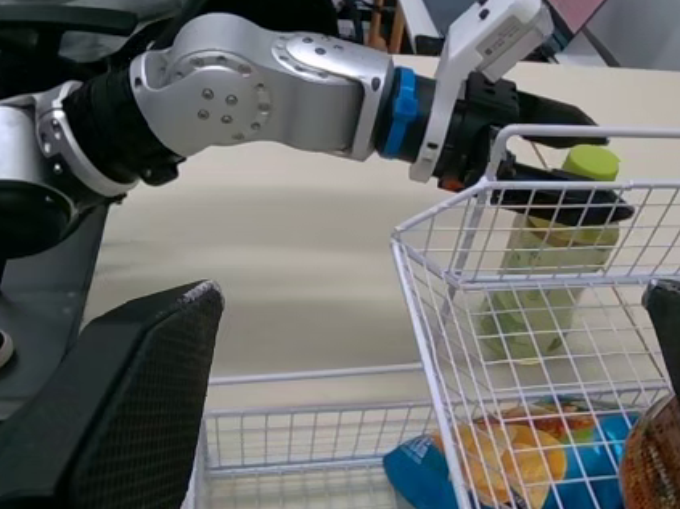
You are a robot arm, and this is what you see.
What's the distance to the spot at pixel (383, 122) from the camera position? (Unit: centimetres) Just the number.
34.4
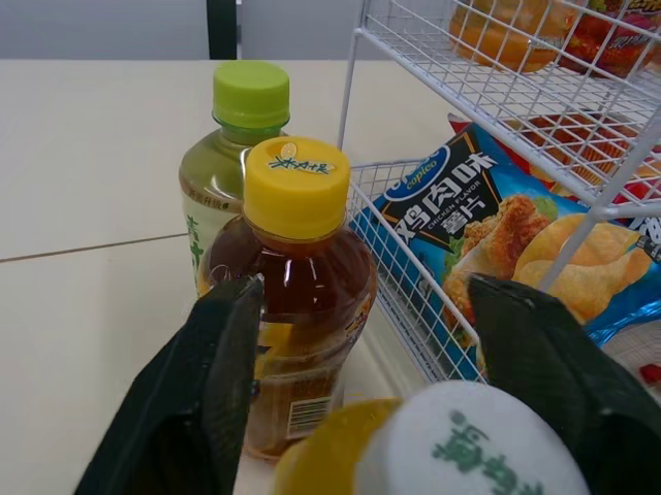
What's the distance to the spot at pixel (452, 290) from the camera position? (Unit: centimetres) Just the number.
21.9
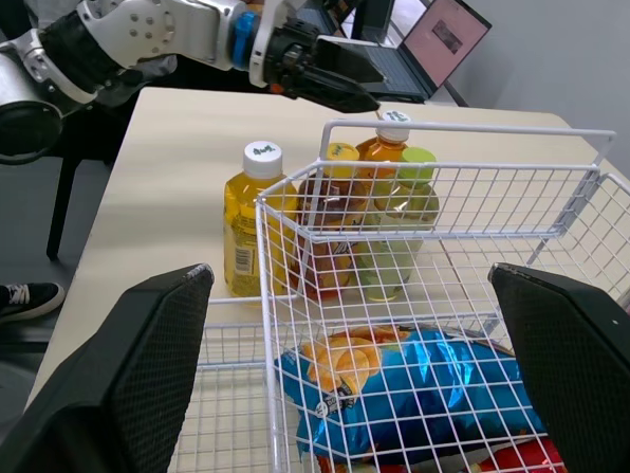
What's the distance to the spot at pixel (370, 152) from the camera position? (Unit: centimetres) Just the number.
38.7
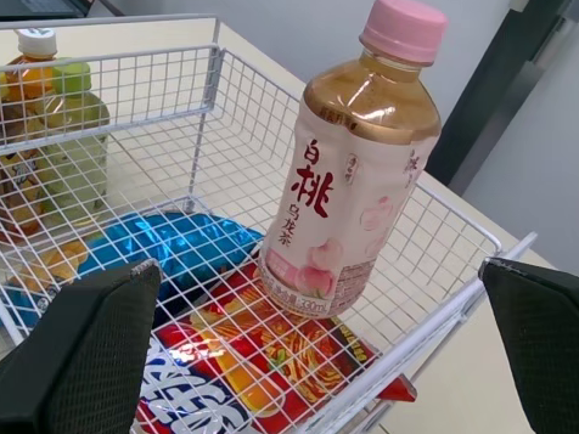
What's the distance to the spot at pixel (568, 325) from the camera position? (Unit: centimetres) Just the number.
7.3
